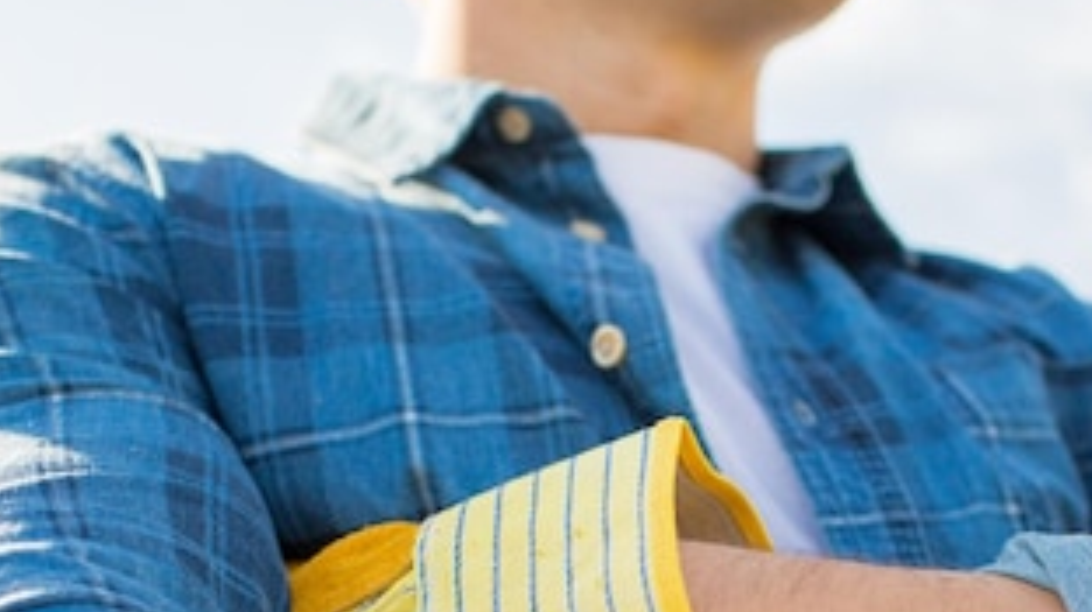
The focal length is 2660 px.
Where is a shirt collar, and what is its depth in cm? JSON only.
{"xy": [540, 131], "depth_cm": 94.1}
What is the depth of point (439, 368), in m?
0.810
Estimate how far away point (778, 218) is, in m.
1.002
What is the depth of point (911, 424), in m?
0.886
